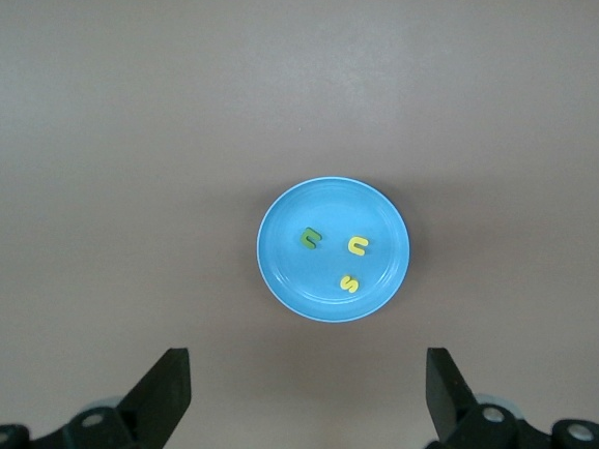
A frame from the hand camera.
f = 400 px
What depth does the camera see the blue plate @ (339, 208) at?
52.8 cm

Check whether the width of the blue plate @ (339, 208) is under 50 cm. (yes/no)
yes

